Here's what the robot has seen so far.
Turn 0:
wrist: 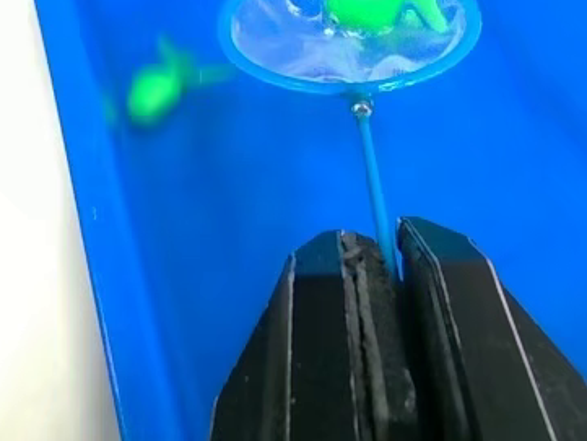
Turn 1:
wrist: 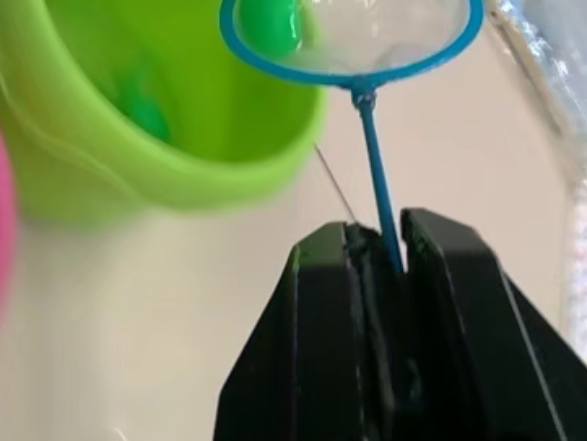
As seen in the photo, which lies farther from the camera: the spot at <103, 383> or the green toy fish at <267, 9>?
the spot at <103, 383>
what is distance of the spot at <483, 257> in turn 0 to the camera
2.9 inches
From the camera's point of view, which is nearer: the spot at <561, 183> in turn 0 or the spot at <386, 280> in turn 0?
the spot at <386, 280> in turn 0
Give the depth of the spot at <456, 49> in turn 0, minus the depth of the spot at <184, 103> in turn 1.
-3.3 inches
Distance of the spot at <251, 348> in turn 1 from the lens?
2.7 inches
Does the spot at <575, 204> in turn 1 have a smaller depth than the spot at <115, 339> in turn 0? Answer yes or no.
no
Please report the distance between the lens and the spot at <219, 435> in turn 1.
2.5 inches
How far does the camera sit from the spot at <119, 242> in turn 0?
5.6 inches
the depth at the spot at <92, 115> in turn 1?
6.7 inches
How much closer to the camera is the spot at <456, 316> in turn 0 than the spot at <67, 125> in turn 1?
4.3 inches
